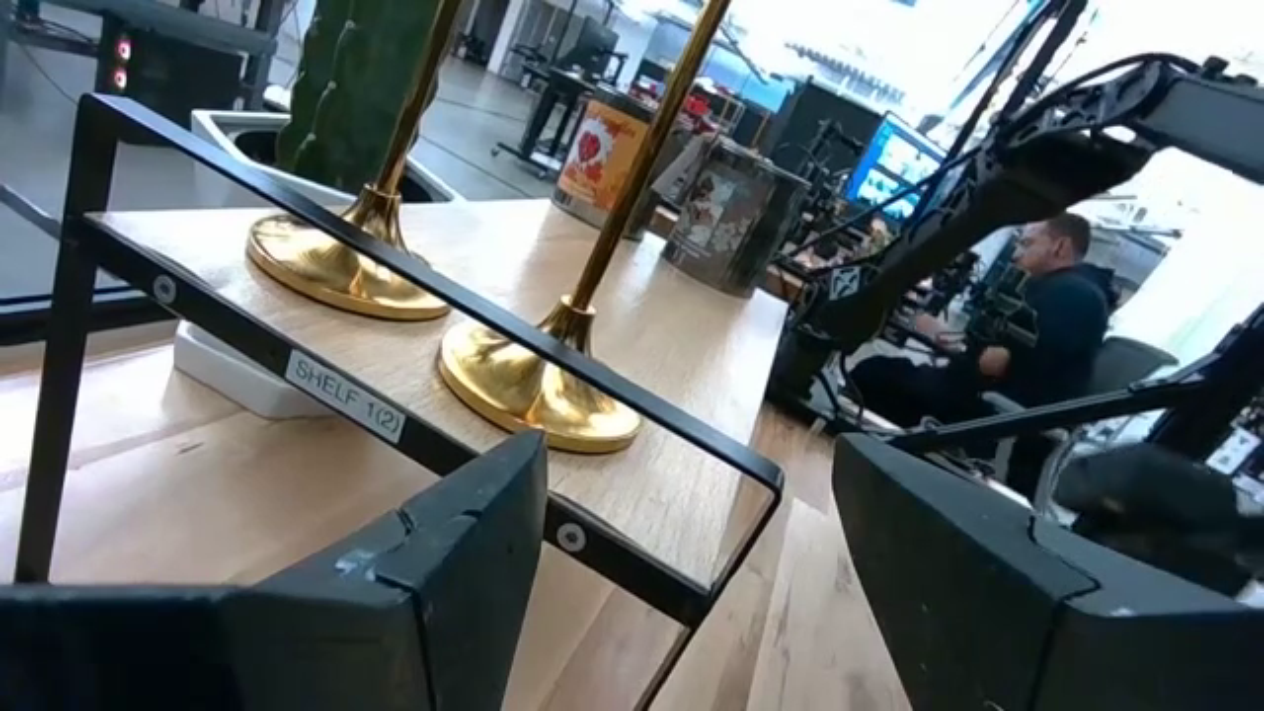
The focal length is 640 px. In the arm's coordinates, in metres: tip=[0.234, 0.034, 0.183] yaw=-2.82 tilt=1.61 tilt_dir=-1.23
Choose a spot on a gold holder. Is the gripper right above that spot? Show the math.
Gold holder: pixel (516, 388)
Where the gripper would land: below the picture
Error right in the picture ≈ -0.035 m
Error up in the picture ≈ 0.073 m
Picture right, in the arm's axes = (cos(yaw), sin(yaw)) = (cos(-2.82), sin(-2.82)) = (-0.949, -0.316)
Picture up, in the arm's axes = (-sin(yaw), cos(yaw)) = (0.316, -0.949)
Move = error right · picture right + error up · picture up = -0.035 · (-0.949, -0.316) + 0.073 · (0.316, -0.949) = (0.056, -0.058) m
Goal = tip + move = (0.234, 0.034) + (0.056, -0.058) = (0.290, -0.024) m
Distance to move = √(0.056² + (-0.058)²) = 0.081 m
Lined up (within 0.02 m)? 0.081 ≥ 0.02, so no
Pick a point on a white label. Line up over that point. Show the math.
White label: pixel (318, 382)
Where the gripper would land: below the picture
Error right in the picture ≈ -0.083 m
Error up in the picture ≈ 0.059 m
Picture right, in the arm's axes = (cos(yaw), sin(yaw)) = (cos(-2.82), sin(-2.82)) = (-0.949, -0.316)
Picture up, in the arm's axes = (-sin(yaw), cos(yaw)) = (0.316, -0.949)
Move = error right · picture right + error up · picture up = -0.083 · (-0.949, -0.316) + 0.059 · (0.316, -0.949) = (0.097, -0.030) m
Goal = tip + move = (0.234, 0.034) + (0.097, -0.030) = (0.331, 0.004) m
Distance to move = √(0.097² + (-0.030)²) = 0.102 m
Lined up before the move (within 0.02 m)? 0.102 ≥ 0.02, so no
